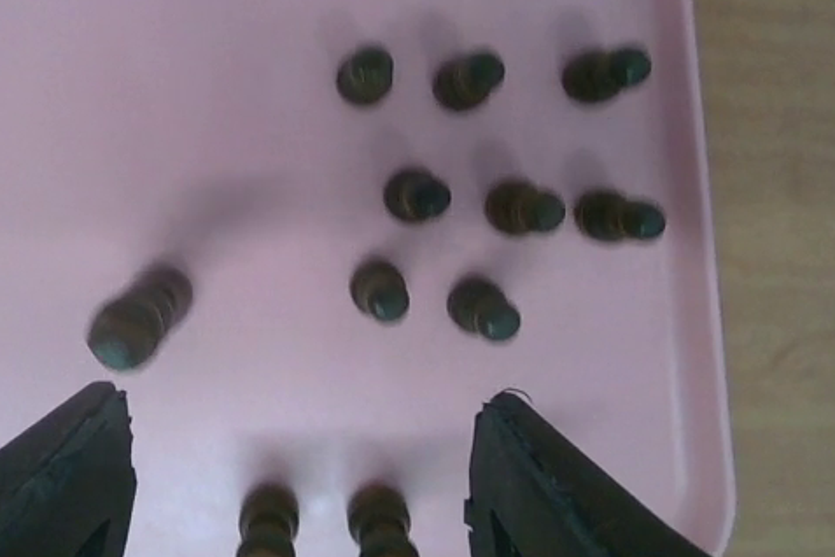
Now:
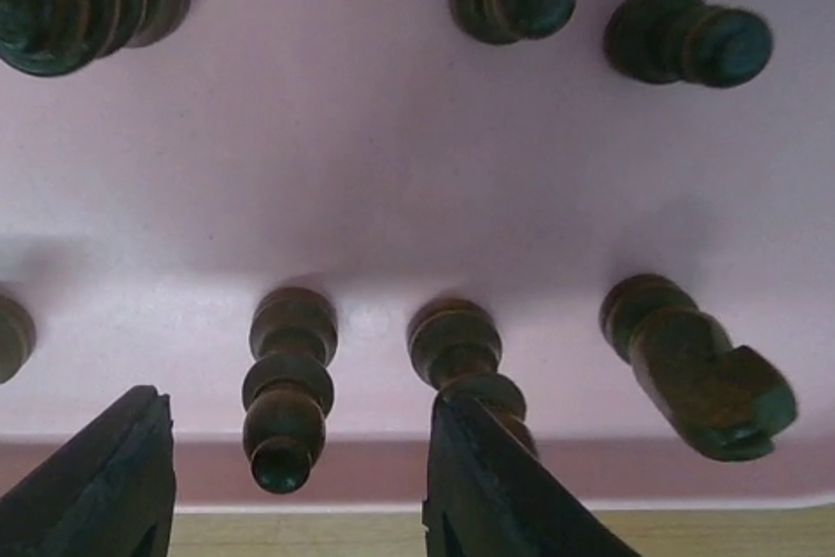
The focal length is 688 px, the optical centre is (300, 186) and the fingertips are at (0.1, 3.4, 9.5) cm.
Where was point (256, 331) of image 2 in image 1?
[243, 517]
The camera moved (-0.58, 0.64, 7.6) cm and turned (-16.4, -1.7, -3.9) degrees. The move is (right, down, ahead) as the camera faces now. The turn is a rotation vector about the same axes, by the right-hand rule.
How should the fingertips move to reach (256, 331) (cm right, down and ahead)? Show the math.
In image 1: (243, 517)
Lens distortion: small, but there's too little parallax to triangulate reliably
Depth by eye ≈ 12.7 cm
Right of the camera = (x − centre x) × depth ÷ focal length = (256 − 300) × 12.7 ÷ 688 = -0.8 cm
Down from the camera = (y − centre y) × depth ÷ focal length = (331 − 186) × 12.7 ÷ 688 = 2.7 cm
From the fingertips = (right, down, depth) − fingertips = (-0.8, 2.7, 12.7) − (0.1, 3.4, 9.5) = (-0.9, -0.7, 3.2) cm
Between the fingers? no
